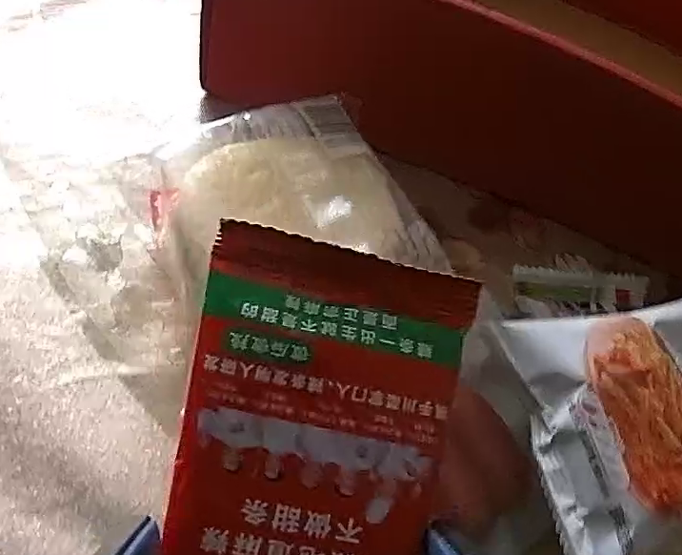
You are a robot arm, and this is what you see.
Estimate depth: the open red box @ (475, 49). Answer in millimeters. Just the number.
203
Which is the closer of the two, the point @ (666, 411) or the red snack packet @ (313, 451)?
red snack packet
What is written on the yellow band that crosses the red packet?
The band crossing the red packet is green rather than yellow, and it bears white Chinese characters.
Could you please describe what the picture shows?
The picture shows a red packet with Chinese text in front of a clear-wrapped pale food item, with other packaged snacks and a large red box nearby on a sunlit patterned surface.
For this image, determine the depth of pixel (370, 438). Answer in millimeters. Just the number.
123
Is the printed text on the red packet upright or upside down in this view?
The printed text on the red packet appears upside down.
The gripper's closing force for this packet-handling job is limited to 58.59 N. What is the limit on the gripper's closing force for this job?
58.59 N
